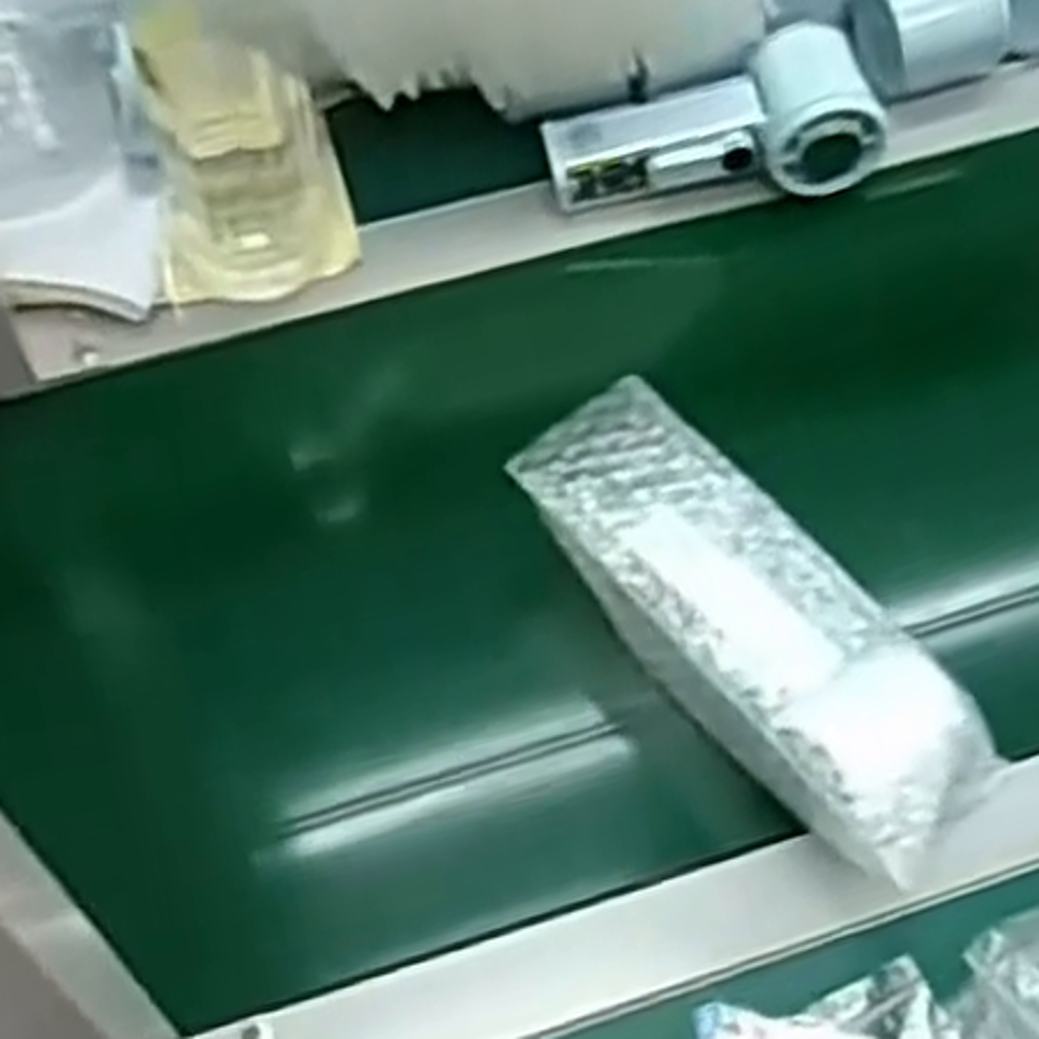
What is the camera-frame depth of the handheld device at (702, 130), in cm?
75.3
